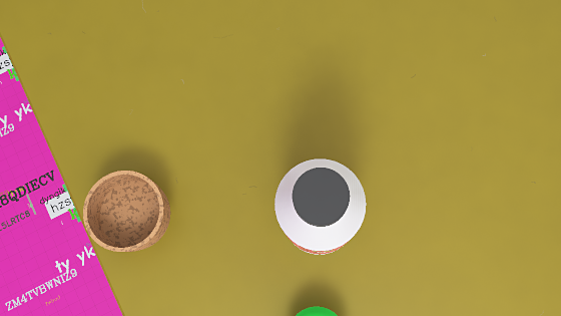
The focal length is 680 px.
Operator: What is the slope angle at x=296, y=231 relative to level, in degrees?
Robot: 64
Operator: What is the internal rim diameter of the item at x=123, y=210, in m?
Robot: 0.049
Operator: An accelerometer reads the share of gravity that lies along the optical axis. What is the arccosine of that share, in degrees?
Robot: 10
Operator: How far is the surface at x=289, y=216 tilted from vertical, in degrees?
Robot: 26
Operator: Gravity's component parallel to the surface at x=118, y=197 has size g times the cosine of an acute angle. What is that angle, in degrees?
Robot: 90
